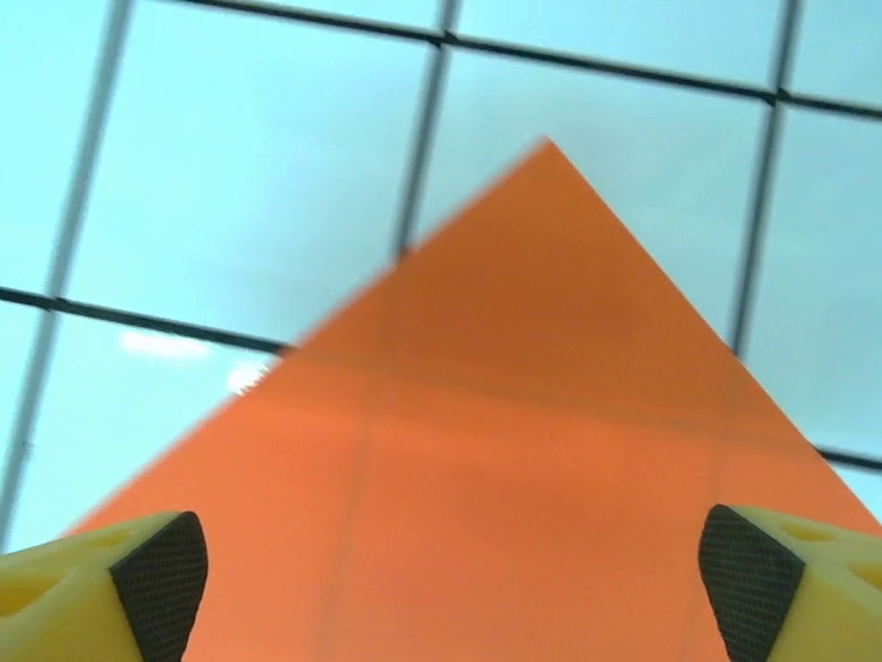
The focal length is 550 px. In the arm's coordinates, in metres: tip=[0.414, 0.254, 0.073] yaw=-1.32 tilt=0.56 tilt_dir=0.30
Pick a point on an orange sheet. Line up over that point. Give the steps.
Orange sheet: at (478, 475)
Spot straight below the gripper: (457, 480)
Gap right in the picture ≈ 0.005 m
Gap up in the picture ≈ 0.001 m
Picture right, in the arm's axes = (cos(yaw), sin(yaw)) = (cos(-1.32), sin(-1.32)) = (0.248, -0.969)
Picture up, in the arm's axes = (-sin(yaw), cos(yaw)) = (0.969, 0.248)
Move = gap right × picture right + gap up × picture up = 0.005 × (0.248, -0.969) + 0.001 × (0.969, 0.248) = (0.002, -0.005) m
New position = tip + move = (0.414, 0.254) + (0.002, -0.005) = (0.416, 0.249) m
Length of the move = √(0.002² + (-0.005)²) = 0.005 m
Lined up before the move (within 0.02 m)? 0.005 < 0.02, so yes
